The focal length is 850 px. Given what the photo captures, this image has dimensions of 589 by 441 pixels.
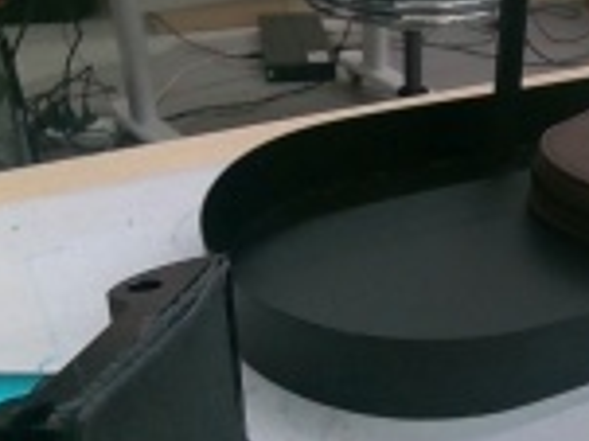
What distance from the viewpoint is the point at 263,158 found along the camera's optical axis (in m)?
0.34

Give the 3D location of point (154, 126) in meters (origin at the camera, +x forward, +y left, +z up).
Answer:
(1.862, 0.274, 0.187)

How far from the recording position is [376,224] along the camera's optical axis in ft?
1.12

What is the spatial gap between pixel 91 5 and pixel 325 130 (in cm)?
254.2

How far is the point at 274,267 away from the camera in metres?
0.32

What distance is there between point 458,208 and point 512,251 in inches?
1.45

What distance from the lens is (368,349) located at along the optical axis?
0.776 ft

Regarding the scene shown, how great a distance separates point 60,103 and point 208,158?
1.65 metres

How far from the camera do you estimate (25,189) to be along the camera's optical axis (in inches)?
15.34

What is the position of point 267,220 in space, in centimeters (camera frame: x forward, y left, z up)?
(34.0, 0.9, 0.0)

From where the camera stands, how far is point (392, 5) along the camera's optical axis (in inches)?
43.66

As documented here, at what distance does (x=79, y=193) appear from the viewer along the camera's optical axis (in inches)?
15.12

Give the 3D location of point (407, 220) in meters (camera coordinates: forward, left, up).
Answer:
(0.342, -0.046, 0.000)

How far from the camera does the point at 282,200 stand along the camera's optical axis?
347 mm

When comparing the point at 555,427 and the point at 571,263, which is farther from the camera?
the point at 571,263

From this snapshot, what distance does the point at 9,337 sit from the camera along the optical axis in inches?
11.70

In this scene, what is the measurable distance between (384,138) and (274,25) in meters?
2.19

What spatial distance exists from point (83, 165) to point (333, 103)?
174.6 centimetres

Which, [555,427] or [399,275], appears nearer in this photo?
[555,427]

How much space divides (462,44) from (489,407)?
7.415 ft

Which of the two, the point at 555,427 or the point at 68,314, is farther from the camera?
the point at 68,314
